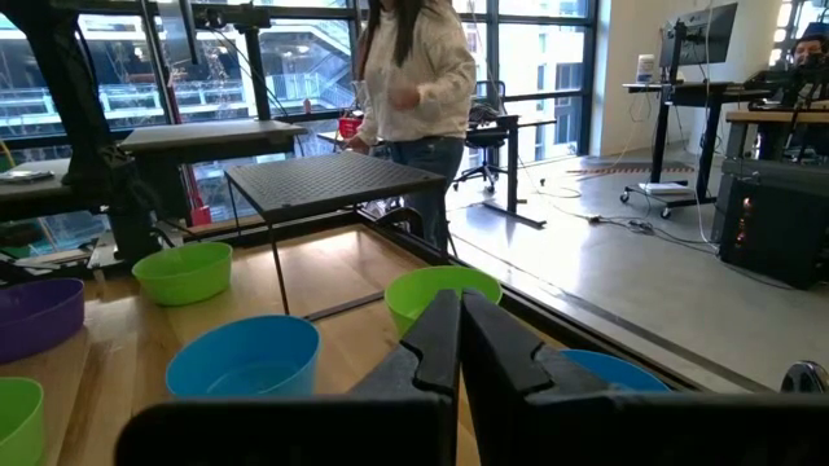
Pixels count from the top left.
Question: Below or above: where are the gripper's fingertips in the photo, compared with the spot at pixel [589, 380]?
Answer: Above.

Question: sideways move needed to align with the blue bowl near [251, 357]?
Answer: Left: 17.2 cm.

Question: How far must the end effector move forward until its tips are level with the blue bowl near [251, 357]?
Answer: About 23.3 cm.

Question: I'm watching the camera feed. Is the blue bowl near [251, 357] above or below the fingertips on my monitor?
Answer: Below.

